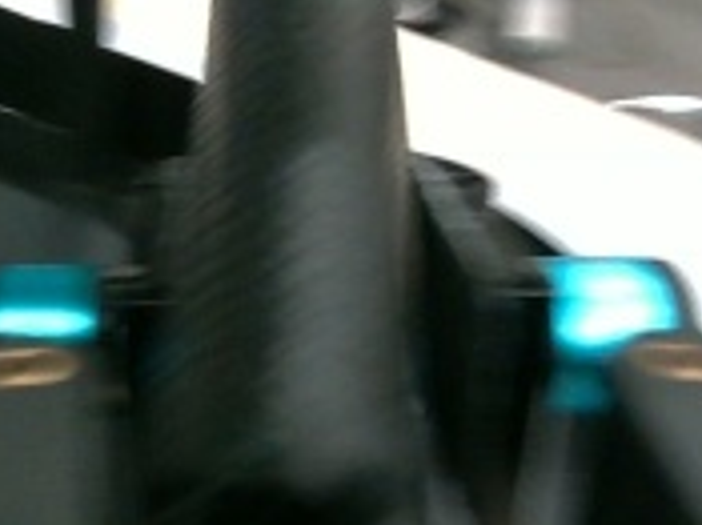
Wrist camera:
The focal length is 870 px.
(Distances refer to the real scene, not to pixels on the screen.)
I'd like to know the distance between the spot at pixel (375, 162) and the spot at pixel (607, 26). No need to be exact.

Around 165 centimeters.

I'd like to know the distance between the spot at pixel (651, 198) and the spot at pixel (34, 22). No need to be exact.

Around 17 centimeters.

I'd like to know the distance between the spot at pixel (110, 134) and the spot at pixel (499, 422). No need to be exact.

Around 13 centimeters.

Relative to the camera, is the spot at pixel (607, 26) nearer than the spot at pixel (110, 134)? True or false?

False.

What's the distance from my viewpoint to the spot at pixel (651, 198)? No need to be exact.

Around 25 centimeters.

